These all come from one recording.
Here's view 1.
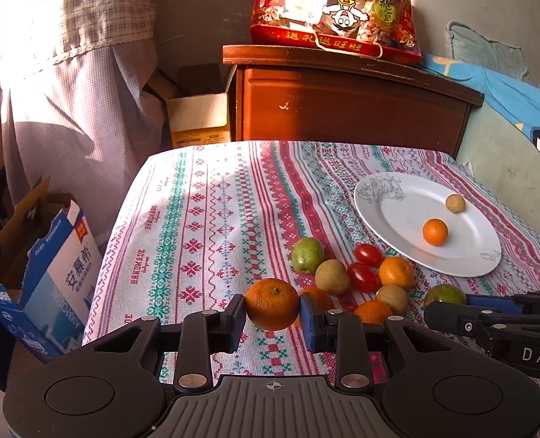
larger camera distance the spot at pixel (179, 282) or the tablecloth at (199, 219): the tablecloth at (199, 219)
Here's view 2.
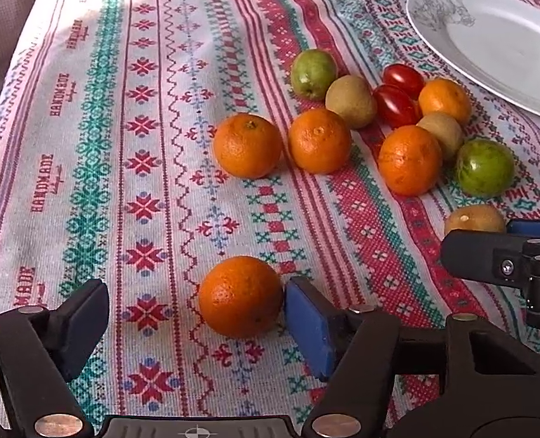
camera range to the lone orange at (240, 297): 15.5 cm
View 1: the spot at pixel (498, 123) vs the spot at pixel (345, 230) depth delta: 8.1 cm
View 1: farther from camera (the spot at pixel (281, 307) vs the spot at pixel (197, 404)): the spot at pixel (281, 307)
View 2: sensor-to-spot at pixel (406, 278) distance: 19.4 cm
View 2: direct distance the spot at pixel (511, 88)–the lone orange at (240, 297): 25.3 cm
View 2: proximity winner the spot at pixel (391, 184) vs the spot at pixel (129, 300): the spot at pixel (129, 300)
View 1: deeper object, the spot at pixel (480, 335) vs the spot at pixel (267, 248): the spot at pixel (267, 248)
